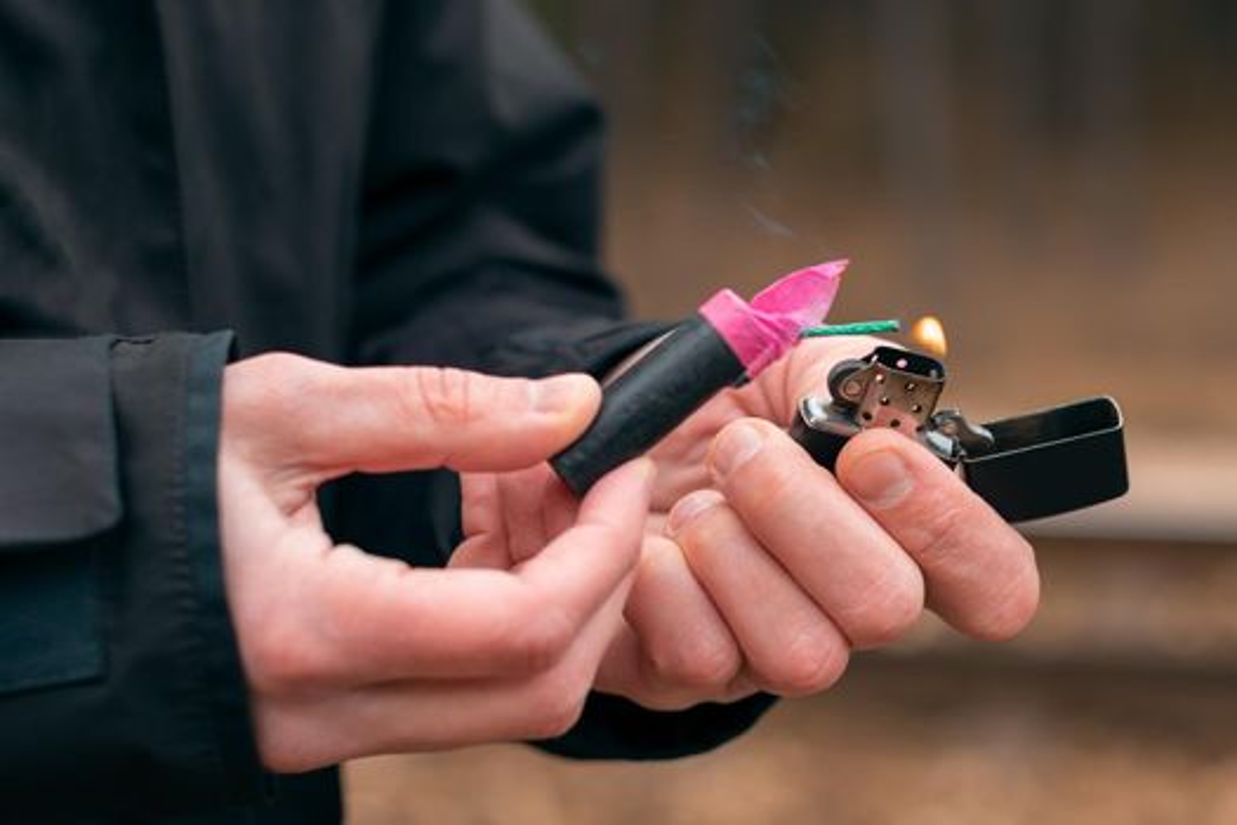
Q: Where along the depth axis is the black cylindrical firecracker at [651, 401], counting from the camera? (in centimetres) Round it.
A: 54 centimetres
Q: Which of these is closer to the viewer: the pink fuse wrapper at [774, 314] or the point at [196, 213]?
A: the pink fuse wrapper at [774, 314]
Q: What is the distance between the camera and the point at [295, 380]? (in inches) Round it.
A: 20 inches
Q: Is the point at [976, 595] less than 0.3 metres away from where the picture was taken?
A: no
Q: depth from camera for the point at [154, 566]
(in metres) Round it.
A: 0.50 metres
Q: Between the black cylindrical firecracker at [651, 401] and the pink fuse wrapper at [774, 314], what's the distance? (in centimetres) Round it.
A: 3 centimetres
